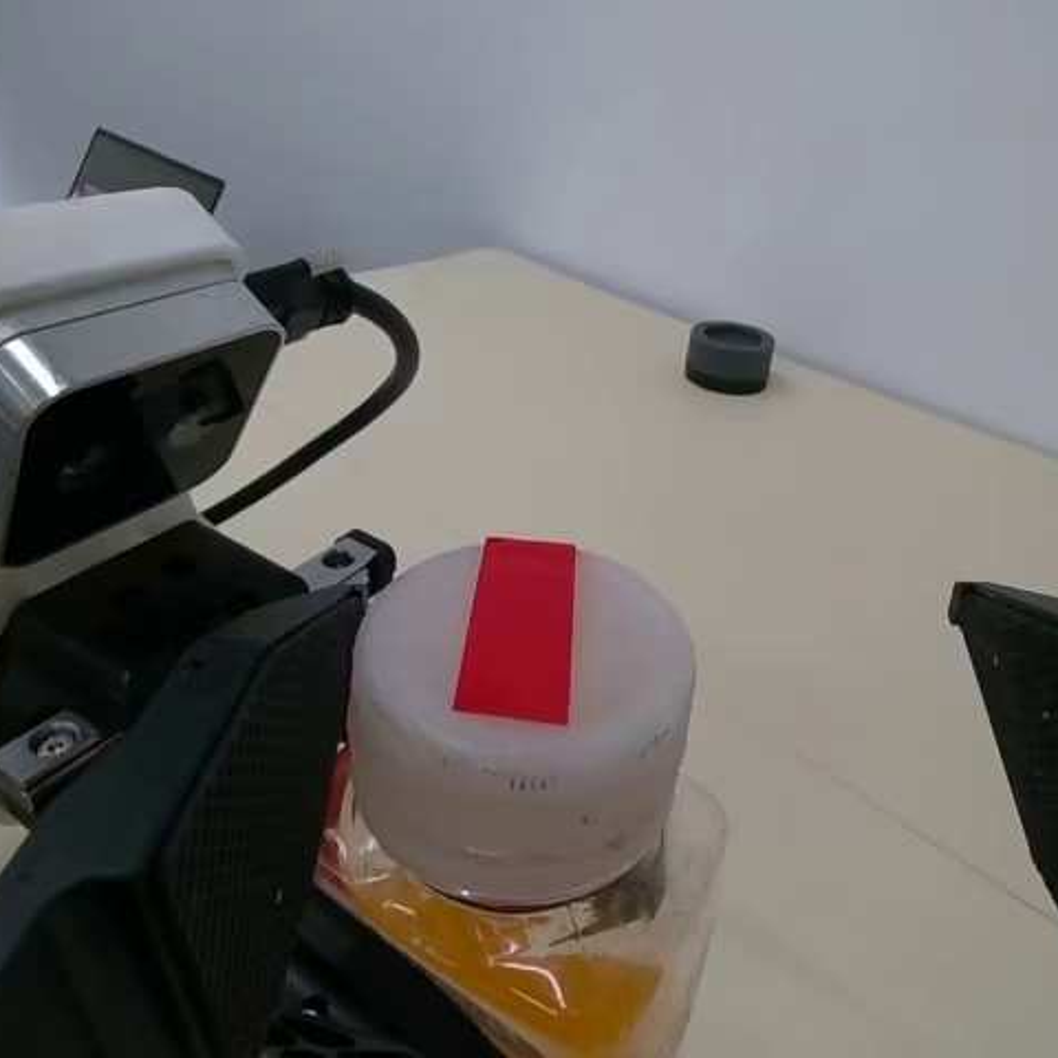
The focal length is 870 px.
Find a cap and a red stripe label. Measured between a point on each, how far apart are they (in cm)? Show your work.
Cap: pixel (508, 814), depth ≈ 8.7 cm
Red stripe label: pixel (519, 655), depth ≈ 9.5 cm
Offset in the image plane ≈ 1.5 cm
Depth offset = 9.5 − 8.7 = 0.8 cm
Total distance = √(offset in the image plane² + depth offset²) = √(1.5² + 0.8²) = 1.7 cm
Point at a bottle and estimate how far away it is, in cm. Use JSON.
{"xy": [532, 858], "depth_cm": 9.1}
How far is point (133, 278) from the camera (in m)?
0.111
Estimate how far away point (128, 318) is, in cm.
11.0
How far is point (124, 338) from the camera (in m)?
0.108
